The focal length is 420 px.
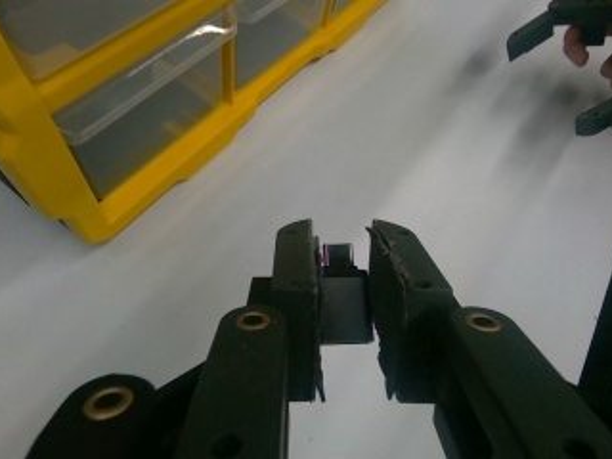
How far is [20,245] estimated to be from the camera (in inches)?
10.11

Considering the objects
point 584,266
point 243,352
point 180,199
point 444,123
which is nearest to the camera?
point 243,352

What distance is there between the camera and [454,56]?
41.2 centimetres

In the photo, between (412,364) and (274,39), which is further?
(274,39)

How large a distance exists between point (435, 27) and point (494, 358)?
0.447m

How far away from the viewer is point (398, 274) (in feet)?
0.263

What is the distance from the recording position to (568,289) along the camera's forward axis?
0.303m

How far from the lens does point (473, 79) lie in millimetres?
401

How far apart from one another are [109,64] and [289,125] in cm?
17.0

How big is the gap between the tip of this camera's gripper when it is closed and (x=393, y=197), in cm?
21.7

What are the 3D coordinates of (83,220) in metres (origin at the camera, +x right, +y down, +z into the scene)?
(-0.121, -0.005, 0.224)

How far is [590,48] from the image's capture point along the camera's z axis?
0.448 metres

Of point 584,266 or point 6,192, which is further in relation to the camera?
point 584,266

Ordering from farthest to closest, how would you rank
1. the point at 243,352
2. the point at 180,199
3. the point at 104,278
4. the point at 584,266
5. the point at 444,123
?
the point at 444,123 > the point at 584,266 > the point at 180,199 > the point at 104,278 > the point at 243,352

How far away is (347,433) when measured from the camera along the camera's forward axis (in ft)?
0.780

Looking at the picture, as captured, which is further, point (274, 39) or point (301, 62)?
point (301, 62)

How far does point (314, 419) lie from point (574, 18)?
36.1 centimetres

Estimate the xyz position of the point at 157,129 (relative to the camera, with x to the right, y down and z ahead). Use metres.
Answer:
(-0.090, -0.061, 0.252)

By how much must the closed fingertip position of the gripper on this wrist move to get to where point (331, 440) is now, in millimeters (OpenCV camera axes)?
(5, 113, 121)

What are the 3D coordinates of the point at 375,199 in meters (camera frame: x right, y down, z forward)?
(0.053, -0.023, 0.317)

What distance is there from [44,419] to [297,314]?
0.692ft

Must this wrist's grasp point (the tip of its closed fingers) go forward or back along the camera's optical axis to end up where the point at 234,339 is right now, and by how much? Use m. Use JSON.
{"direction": "back", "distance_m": 0.047}

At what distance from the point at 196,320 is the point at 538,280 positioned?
9.61 inches

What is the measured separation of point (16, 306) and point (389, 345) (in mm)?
245

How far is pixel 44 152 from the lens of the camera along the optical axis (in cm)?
17.7

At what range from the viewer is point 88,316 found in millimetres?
244

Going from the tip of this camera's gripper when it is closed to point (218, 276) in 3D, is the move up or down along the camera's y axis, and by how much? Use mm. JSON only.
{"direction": "down", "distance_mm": 23}
